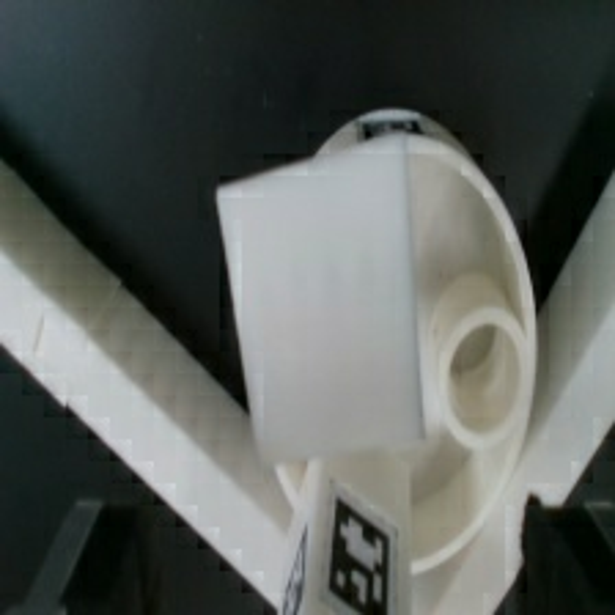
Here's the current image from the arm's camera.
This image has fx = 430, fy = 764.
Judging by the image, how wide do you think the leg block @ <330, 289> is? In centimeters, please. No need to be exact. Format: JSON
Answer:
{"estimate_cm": 3}
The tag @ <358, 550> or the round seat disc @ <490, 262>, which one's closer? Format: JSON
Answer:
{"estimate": "tag"}
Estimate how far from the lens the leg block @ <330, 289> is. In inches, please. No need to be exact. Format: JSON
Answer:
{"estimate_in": 3}
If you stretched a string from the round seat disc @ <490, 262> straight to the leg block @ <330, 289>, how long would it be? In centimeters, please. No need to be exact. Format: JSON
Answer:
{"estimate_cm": 10}
